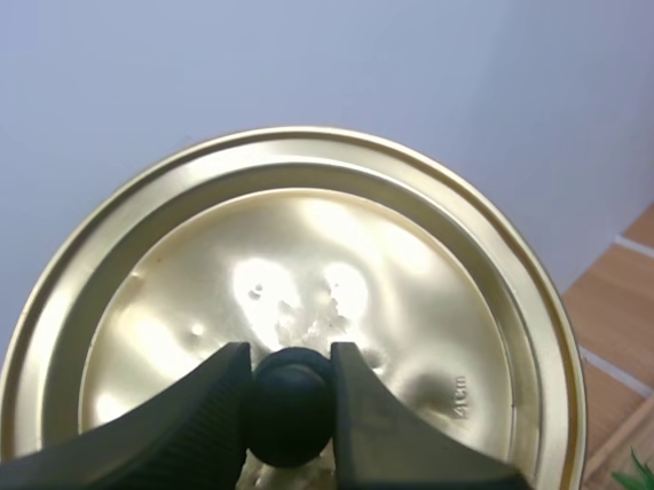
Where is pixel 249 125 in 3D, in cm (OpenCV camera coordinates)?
(-4.5, -7.0, 26.2)

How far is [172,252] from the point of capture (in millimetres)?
148

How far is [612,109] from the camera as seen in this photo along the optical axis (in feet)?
1.51

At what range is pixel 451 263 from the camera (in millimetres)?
145

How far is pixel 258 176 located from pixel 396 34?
0.645ft

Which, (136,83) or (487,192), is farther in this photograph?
(487,192)

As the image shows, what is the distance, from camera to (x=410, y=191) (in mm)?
143

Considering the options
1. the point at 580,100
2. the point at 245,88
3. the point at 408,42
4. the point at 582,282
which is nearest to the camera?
the point at 245,88

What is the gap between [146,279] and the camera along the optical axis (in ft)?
0.48

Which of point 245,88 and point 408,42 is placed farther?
point 408,42

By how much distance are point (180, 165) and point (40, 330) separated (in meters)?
0.07

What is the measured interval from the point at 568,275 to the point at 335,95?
16.64 inches

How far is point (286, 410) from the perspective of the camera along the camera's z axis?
11.1cm

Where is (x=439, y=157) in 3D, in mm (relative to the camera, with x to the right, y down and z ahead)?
(91, -71, 358)

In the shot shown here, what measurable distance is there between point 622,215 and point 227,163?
59.0 centimetres

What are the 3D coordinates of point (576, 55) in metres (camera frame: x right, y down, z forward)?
(0.226, -0.172, 0.395)

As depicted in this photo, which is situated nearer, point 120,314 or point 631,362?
point 120,314

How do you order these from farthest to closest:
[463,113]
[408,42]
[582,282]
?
[582,282], [463,113], [408,42]

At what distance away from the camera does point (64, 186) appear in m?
0.22

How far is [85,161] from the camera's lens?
22.3cm

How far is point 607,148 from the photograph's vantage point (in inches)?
19.02

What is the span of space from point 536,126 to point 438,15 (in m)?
0.16

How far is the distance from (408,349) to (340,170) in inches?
2.44
